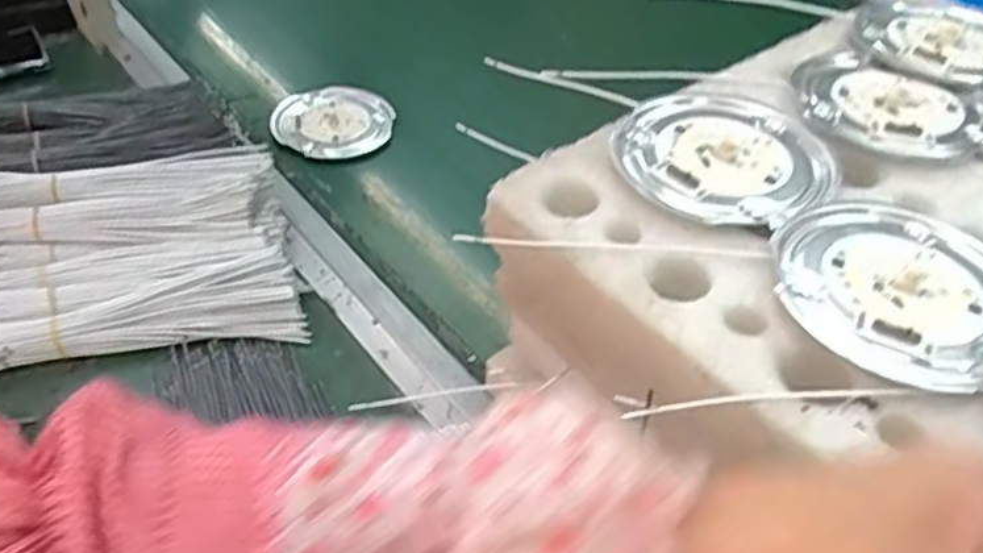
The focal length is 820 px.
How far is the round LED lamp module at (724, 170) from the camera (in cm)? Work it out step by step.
Edges: (610, 151), (837, 169)
Real size ≈ 11.1 cm
Apparent size = √((837 - 610)² + (169 - 151)²) = 228 px
Distance from the camera = focal length × real size / apparent size = 820 × 11.1 / 228 = 39.9 cm
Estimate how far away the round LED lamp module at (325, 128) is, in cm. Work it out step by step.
Edges: (268, 123), (394, 123)
Real size ≈ 11.1 cm
Apparent size = 394 - 268 = 126 px
Distance from the camera = focal length × real size / apparent size = 820 × 11.1 / 126 = 72.2 cm
